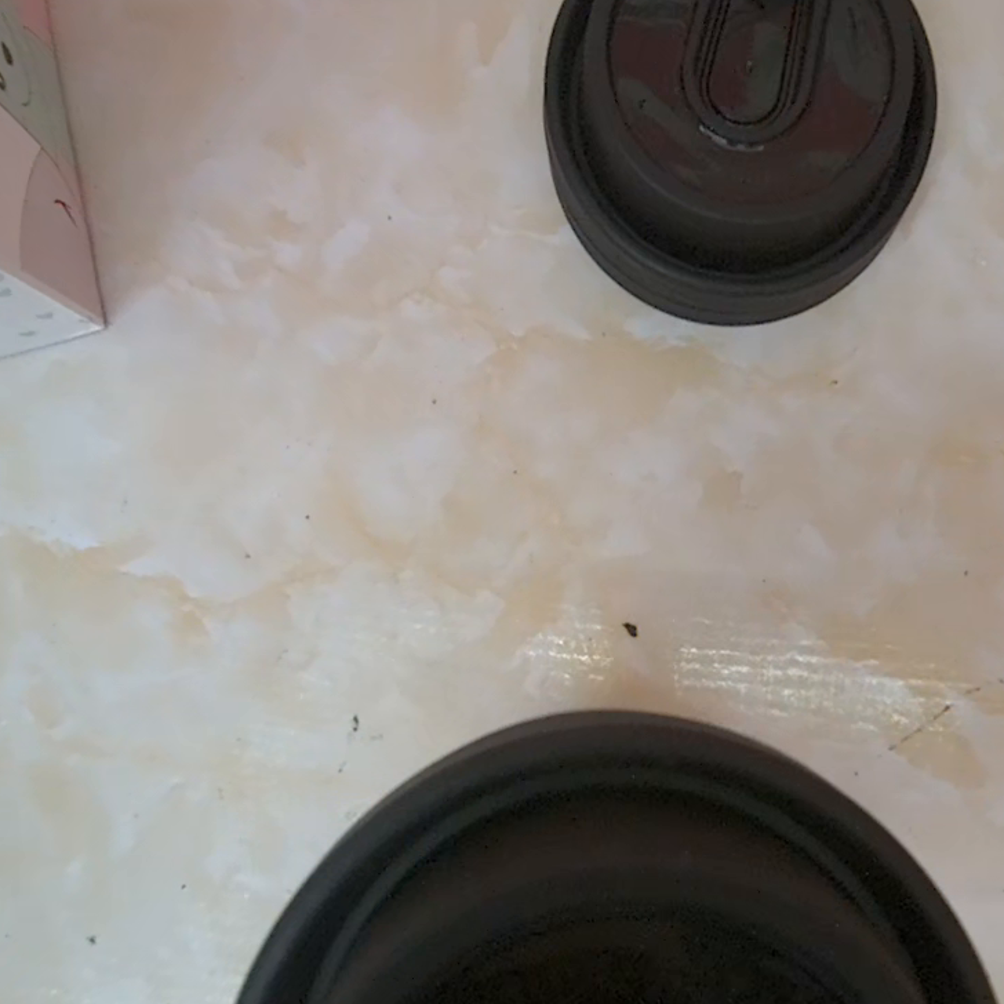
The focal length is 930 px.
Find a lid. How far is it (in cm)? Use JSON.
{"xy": [738, 98], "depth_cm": 19.9}
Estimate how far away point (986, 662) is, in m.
0.22
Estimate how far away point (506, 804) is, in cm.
10.0
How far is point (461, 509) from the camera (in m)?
0.22
